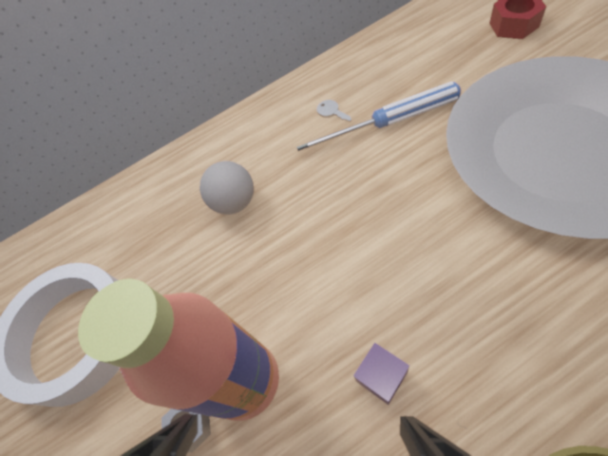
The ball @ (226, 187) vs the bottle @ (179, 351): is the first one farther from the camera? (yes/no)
yes
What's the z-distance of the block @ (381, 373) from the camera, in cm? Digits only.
22.3
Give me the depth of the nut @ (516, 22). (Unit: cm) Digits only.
35.1
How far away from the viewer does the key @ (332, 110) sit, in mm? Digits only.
359
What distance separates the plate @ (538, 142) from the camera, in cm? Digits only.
30.0
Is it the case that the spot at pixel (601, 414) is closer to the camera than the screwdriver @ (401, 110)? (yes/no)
yes
